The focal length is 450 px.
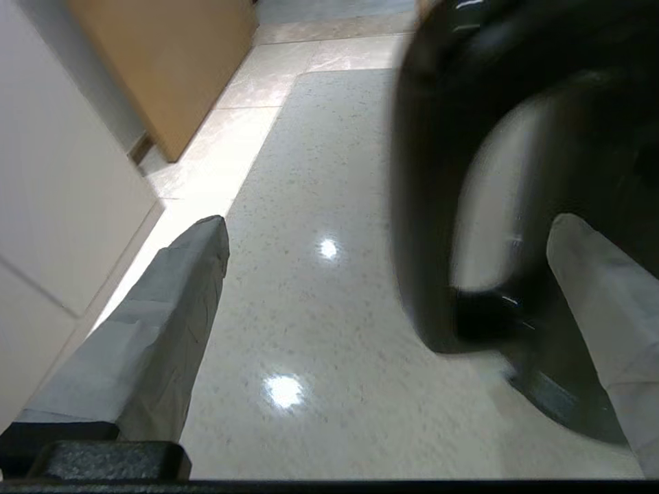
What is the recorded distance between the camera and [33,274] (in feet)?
4.174

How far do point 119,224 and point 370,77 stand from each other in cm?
129.3

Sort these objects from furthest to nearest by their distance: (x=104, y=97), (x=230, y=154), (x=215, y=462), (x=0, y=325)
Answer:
(x=230, y=154)
(x=104, y=97)
(x=0, y=325)
(x=215, y=462)

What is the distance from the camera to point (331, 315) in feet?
1.066

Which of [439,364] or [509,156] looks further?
[509,156]

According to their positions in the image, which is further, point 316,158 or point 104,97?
point 104,97

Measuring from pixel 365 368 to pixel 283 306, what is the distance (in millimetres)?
82

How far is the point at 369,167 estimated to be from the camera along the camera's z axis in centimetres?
41.0

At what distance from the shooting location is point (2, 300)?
121.0 cm

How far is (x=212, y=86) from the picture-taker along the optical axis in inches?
86.59

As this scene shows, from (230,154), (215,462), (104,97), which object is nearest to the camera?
(215,462)

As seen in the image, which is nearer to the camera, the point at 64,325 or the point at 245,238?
the point at 245,238

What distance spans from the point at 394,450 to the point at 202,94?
2151 millimetres

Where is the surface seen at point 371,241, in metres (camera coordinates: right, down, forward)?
(0.033, -0.005, 0.357)

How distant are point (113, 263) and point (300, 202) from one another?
134.8 cm

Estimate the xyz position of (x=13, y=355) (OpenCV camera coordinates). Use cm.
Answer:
(-89.1, 30.8, 127.5)

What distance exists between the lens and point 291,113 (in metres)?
0.490

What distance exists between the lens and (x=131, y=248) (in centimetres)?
162.5

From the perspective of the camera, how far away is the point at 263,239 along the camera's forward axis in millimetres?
384

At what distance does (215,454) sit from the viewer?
0.936ft

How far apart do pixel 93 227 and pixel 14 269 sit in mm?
271

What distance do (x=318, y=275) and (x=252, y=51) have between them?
8.159ft

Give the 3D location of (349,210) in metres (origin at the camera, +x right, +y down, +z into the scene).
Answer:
(0.018, -0.031, 0.383)
